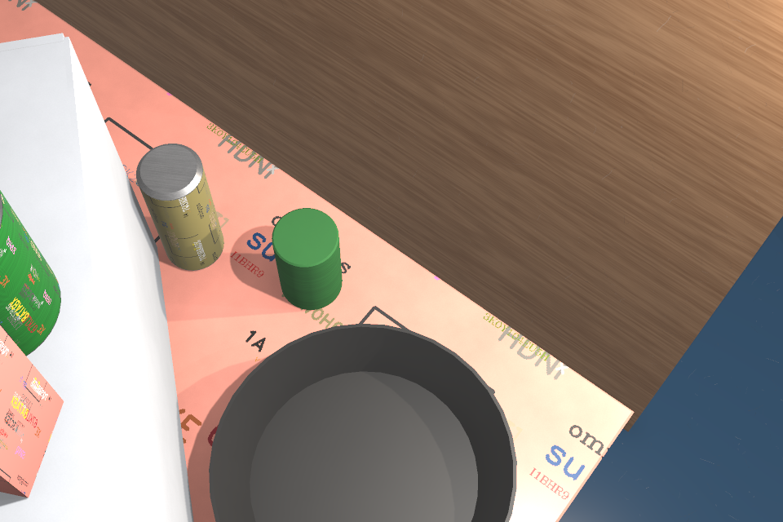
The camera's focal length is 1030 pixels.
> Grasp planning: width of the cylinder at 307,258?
52 millimeters
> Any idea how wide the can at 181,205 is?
51 millimeters
